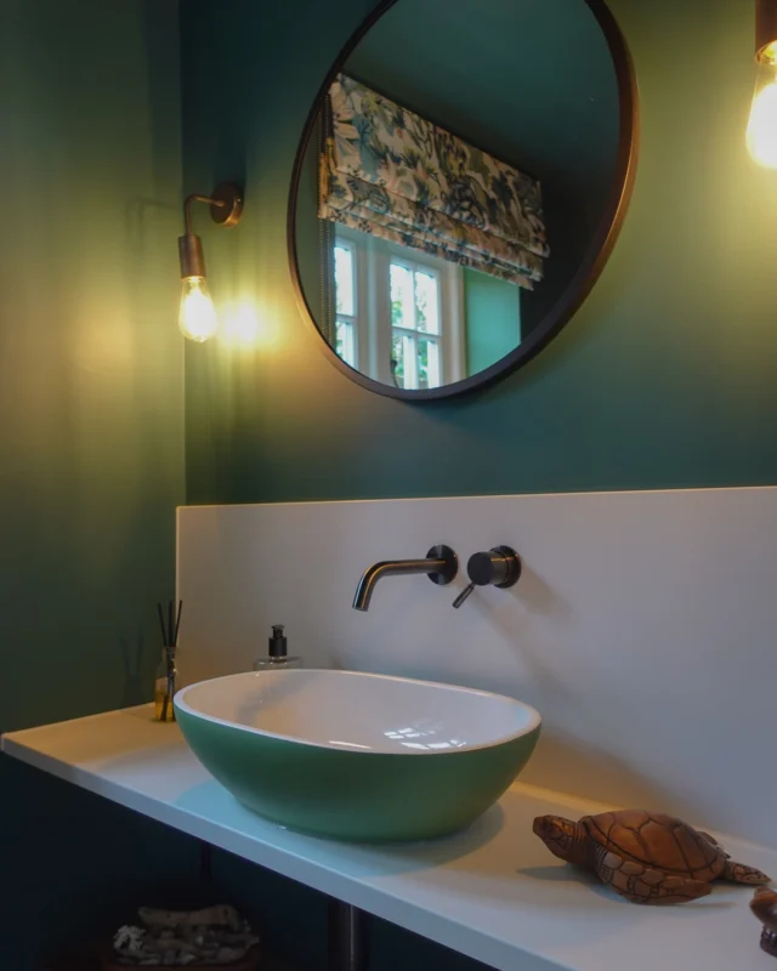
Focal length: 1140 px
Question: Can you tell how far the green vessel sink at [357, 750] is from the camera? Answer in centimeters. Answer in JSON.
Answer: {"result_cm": 118.5}

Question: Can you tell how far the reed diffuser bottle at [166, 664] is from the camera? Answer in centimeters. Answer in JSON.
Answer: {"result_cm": 179.5}

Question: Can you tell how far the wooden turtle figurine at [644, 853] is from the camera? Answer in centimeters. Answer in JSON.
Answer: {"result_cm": 115.8}

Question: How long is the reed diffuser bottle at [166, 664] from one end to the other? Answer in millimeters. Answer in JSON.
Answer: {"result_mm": 187}

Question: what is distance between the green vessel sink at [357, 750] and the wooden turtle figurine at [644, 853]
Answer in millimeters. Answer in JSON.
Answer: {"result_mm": 309}

